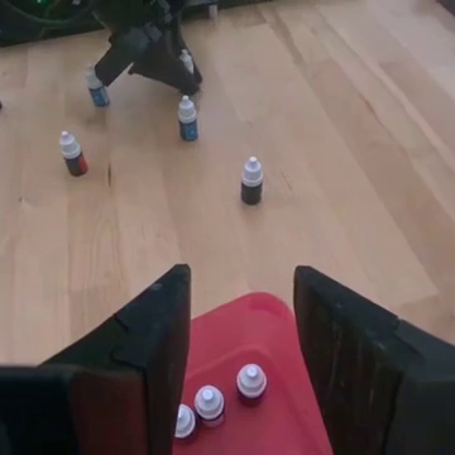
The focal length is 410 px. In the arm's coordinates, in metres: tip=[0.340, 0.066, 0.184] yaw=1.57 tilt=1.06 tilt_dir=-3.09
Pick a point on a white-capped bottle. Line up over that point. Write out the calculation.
White-capped bottle: pixel (210, 403)
Where the gripper would land: (245, 452)
Offset right in the image ≈ -0.019 m
Offset up in the image ≈ 0.017 m
Image right, in the arm's axes = (cos(yaw), sin(yaw)) = (cos(1.57), sin(1.57)) = (0.001, 1.000)
Image up, in the arm's axes = (-sin(yaw), cos(yaw)) = (-1.000, 0.001)
Move = offset right × image right + offset up × image up = -0.019 × (0.001, 1.000) + 0.017 × (-1.000, 0.001) = (-0.017, -0.019) m
New position = tip + move = (0.340, 0.066) + (-0.017, -0.019) = (0.323, 0.047) m
Distance to move = √((-0.017)² + (-0.019)²) = 0.025 m
Lined up before moving (within 0.02 m)? 0.025 ≥ 0.02, so no
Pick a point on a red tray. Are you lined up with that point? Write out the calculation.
Red tray: pixel (244, 334)
Where the gripper would land: (245, 452)
Offset right in the image ≈ 0.003 m
Offset up in the image ≈ 0.067 m
Image right, in the arm's axes = (cos(yaw), sin(yaw)) = (cos(1.57), sin(1.57)) = (0.001, 1.000)
Image up, in the arm's axes = (-sin(yaw), cos(yaw)) = (-1.000, 0.001)
Move = offset right × image right + offset up × image up = 0.003 × (0.001, 1.000) + 0.067 × (-1.000, 0.001) = (-0.067, 0.003) m
New position = tip + move = (0.340, 0.066) + (-0.067, 0.003) = (0.273, 0.069) m
Distance to move = √((-0.067)² + 0.003²) = 0.067 m
Lined up (within 0.02 m)? 0.067 ≥ 0.02, so no
